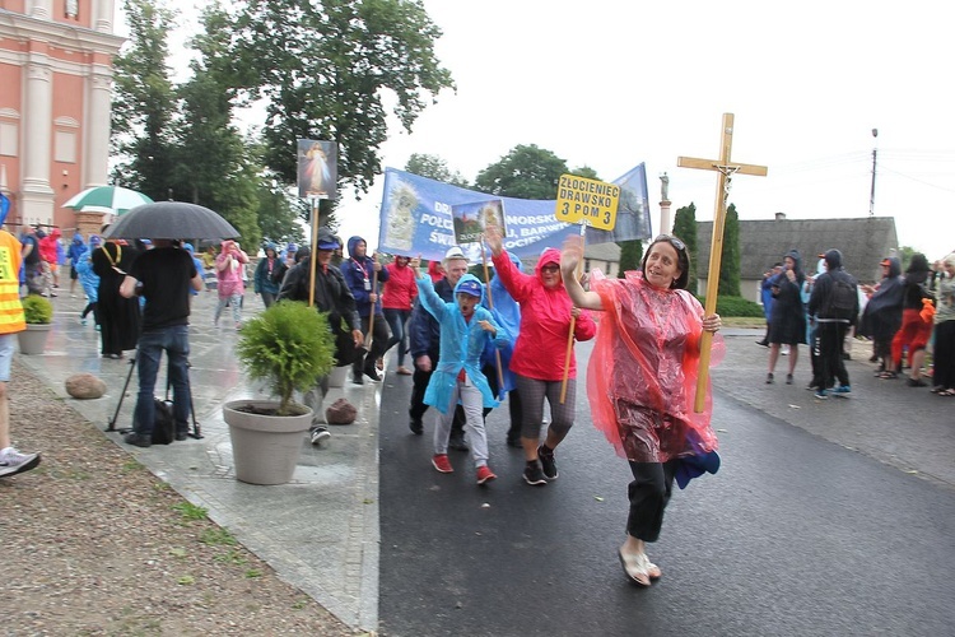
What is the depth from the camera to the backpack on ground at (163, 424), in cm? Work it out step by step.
Opposite edges: (163, 400), (163, 444)
Physical size parallel to the image plane: about 36.4 cm
Size in the image = 444 - 400 = 44 px
Focal length: about 840 px
Depth = focal length * physical size / size in the image = 840 * 36.4 / 44 = 694.9 cm
